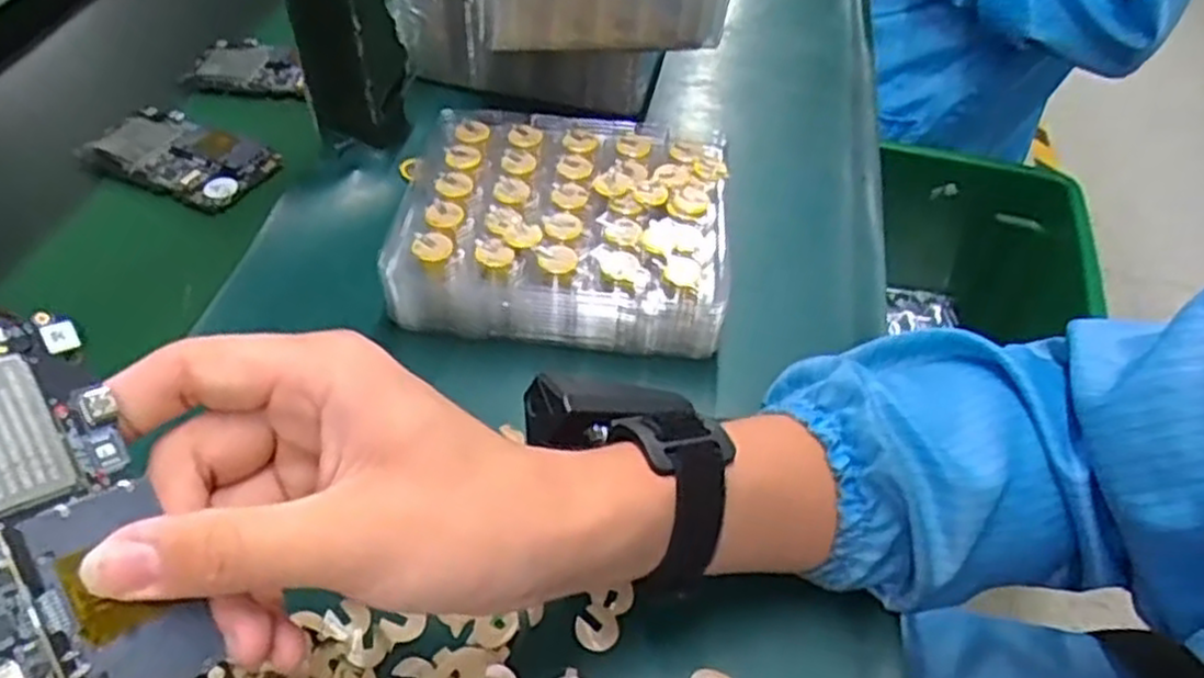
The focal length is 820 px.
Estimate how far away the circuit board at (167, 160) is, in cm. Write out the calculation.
Edges: (77, 151), (281, 167)
Physical size ≈ 13.2 cm
Size in pixels = √((281 − 77)² + (167 − 151)²) = 205 px
Depth = focal length × physical size / size in pixels = 820 × 13.2 / 205 = 52.8 cm
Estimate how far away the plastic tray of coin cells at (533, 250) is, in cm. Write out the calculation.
Edges: (383, 245), (730, 279)
Physical size ≈ 19.6 cm
Size in pixels = √((730 − 383)² + (279 − 245)²) = 349 px
Depth = focal length × physical size / size in pixels = 820 × 19.6 / 349 = 46.1 cm
